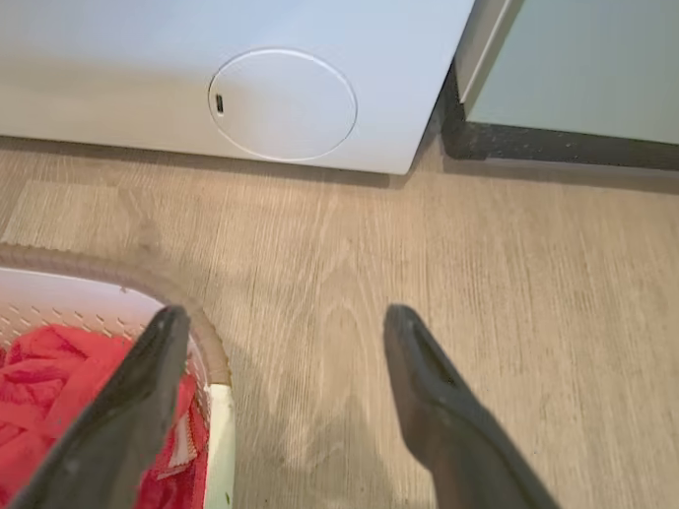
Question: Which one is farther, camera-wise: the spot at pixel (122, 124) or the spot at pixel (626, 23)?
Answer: spot at pixel (122, 124)

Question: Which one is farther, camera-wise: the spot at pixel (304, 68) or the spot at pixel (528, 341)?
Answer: spot at pixel (528, 341)

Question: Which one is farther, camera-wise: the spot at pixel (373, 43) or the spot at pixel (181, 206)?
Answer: spot at pixel (181, 206)

